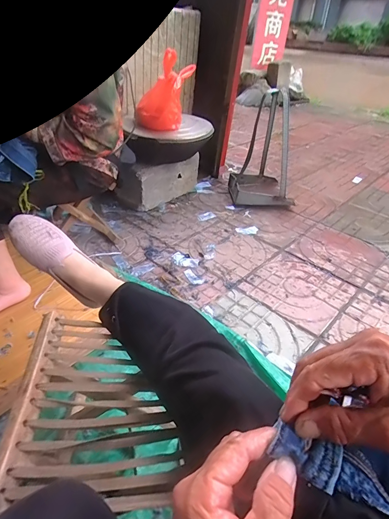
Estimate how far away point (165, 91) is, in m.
1.091
